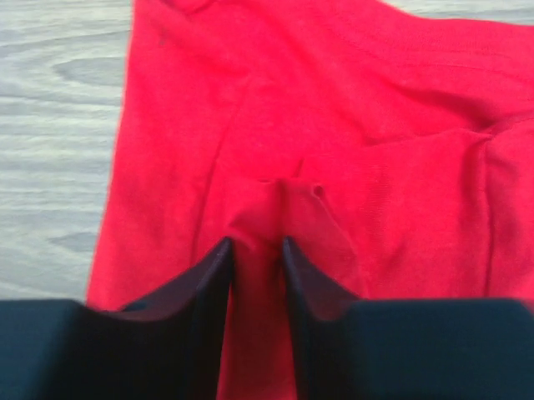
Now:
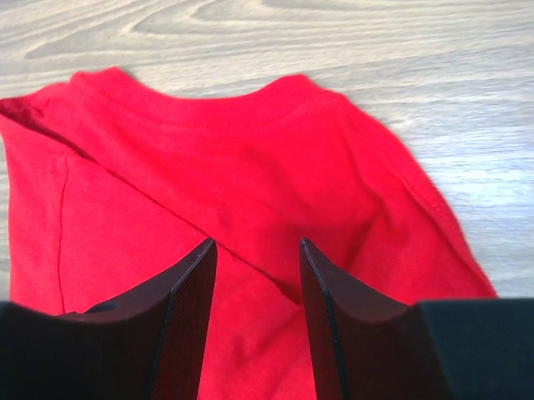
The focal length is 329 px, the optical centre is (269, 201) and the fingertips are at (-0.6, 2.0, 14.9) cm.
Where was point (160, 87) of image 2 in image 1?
[404, 5]
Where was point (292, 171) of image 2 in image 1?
out of view
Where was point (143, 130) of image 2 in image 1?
[371, 57]
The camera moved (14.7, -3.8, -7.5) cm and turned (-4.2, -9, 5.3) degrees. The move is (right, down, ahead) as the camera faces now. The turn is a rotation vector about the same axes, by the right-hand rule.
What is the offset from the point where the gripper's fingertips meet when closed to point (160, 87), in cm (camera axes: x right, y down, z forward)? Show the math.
Same point in image 1: (404, 5)
Lens distortion: small
Corrected for the turn = (404, 5) rotated by (4.2, 9, -5.3) degrees = (455, -63)
Parallax in x = 455 - 160 = 295 px
Pixels from centre = 455 - 269 = 186 px
Depth = (focal length × move right - pixels from centre × move ahead) / parallax = (329 × 14.7 - 186 × (-7.5)) / 295 = (4836.3 - (-1395)) / 295 = 6231.3 / 295 = 21.1 cm
Right of the camera = (x - centre x) × depth / focal length = (160 - 269) × 21.1 / 329 = -7.0 cm
Down from the camera = (y - centre y) × depth / focal length = (87 - 201) × 21.1 / 329 = -7.3 cm
Offset = (right, down, depth) - fingertips = (-7.0, -7.3, 21.1) - (-0.6, 2.0, 14.9) = (-6.4, -9.3, 6.2) cm
Between the fingers? no
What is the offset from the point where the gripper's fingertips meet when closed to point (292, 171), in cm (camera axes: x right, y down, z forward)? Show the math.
Same point in image 1: out of view, so can't triangulate
Depth ≈ 18.6 cm
Right of the camera = (x - centre x) × depth / focal length = (292 - 269) × 18.6 / 329 = 1.3 cm
Down from the camera = (y - centre y) × depth / focal length = (171 - 201) × 18.6 / 329 = -1.7 cm
Offset = (right, down, depth) - fingertips = (1.3, -1.7, 18.6) - (-0.6, 2.0, 14.9) = (1.9, -3.7, 3.7) cm
Between the fingers? no
